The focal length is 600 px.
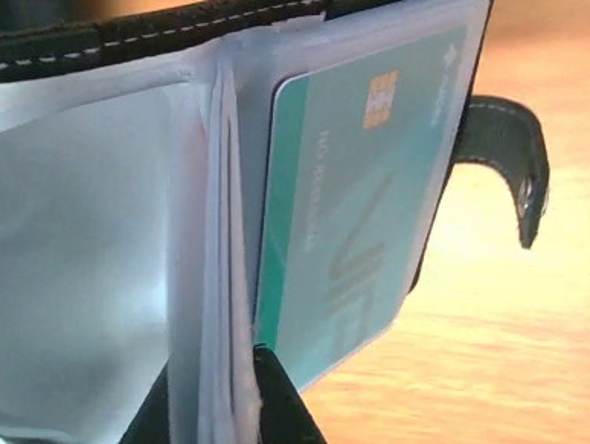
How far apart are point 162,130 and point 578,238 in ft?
0.59

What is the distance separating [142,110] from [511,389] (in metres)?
0.22

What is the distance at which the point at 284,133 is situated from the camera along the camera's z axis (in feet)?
0.33

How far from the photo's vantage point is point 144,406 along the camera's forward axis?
0.235 ft

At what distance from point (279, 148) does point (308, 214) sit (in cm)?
2.0

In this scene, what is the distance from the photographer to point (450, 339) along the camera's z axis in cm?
26.1

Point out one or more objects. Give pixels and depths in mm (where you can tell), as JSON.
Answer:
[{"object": "teal credit card", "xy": [345, 215], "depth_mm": 126}, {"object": "card holder", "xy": [25, 246]}]

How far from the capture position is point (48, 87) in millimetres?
75

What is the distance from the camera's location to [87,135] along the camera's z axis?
83 millimetres

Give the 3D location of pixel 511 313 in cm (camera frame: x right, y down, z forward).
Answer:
(8.2, 3.4, 24.5)

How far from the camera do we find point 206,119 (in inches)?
3.36

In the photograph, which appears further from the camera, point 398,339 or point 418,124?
point 398,339

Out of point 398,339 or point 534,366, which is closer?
point 534,366

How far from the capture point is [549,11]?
194 mm

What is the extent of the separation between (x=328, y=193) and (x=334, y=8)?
0.04 metres

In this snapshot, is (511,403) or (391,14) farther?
(511,403)

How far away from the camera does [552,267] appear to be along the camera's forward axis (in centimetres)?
23.1

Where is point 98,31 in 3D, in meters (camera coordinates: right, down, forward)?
(-0.026, -0.025, 0.075)
